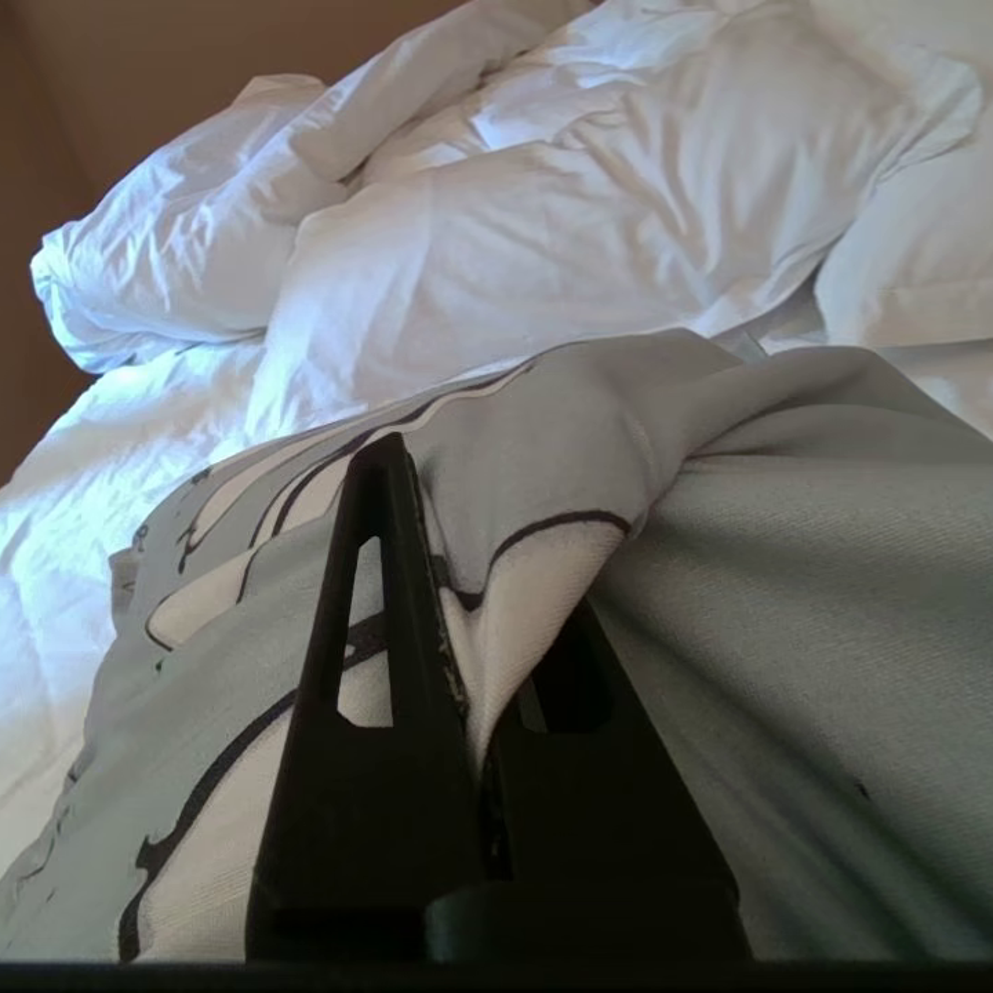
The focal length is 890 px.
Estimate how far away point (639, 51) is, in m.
1.260
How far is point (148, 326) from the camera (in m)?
1.320
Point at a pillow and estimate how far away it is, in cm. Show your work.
Location: (653, 222)
Edge pixels: (259, 431), (867, 66)
Apparent size = sqrt((867 - 259)^2 + (431 - 66)^2) = 709 px
Physical size ≈ 71.5 cm
Distance = focal length * physical size / apparent size = 890 * 71.5 / 709 = 89.8 cm
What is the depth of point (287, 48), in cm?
237.9
